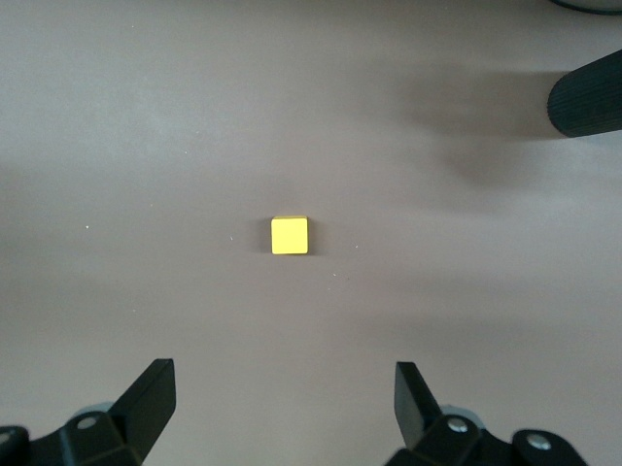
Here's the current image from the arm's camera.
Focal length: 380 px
Q: According to the camera on the gripper, do we move up or down to point at the block?
A: up
Q: How far forward must the end effector still travel before its fingertips come level with the block?
A: about 0.366 m
